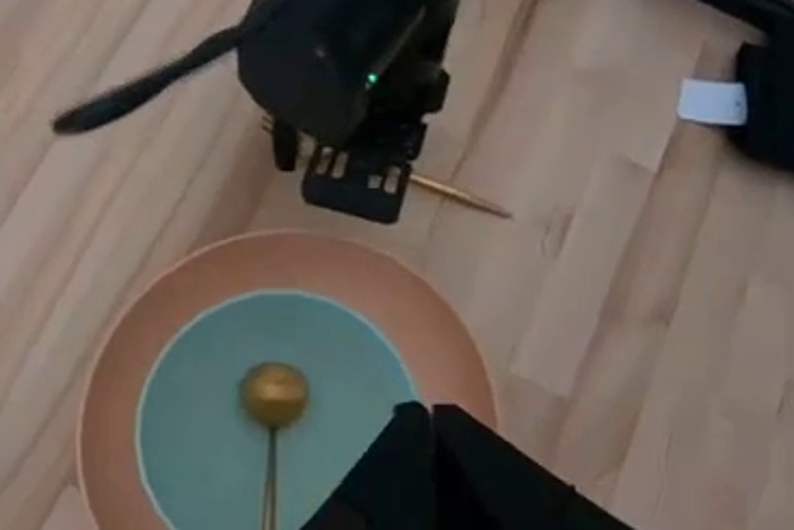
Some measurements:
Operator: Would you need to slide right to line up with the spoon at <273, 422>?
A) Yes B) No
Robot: B) No
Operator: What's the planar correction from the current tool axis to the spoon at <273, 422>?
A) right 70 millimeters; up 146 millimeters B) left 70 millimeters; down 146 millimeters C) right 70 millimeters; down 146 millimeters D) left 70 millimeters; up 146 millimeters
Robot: B) left 70 millimeters; down 146 millimeters
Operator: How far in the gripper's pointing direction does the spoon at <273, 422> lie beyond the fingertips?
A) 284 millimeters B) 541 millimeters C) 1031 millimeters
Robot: A) 284 millimeters
